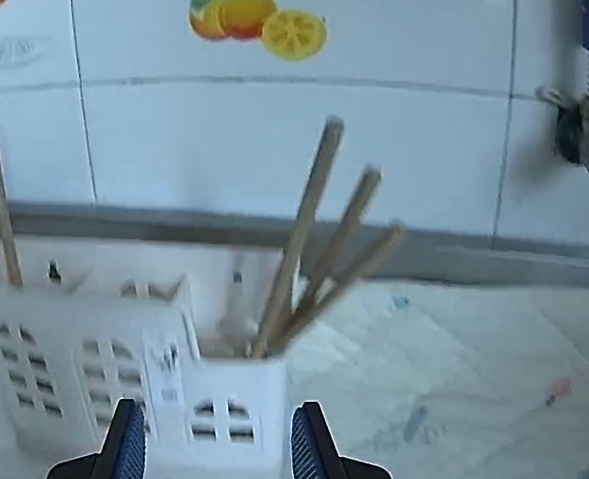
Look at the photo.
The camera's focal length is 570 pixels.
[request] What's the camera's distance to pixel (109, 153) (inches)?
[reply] 17.7 in
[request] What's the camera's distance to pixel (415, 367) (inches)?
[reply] 16.8 in
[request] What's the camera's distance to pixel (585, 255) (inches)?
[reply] 15.8 in
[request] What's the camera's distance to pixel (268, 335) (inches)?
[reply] 11.1 in
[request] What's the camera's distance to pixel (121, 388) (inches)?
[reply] 11.9 in
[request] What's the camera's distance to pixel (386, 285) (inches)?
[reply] 16.3 in
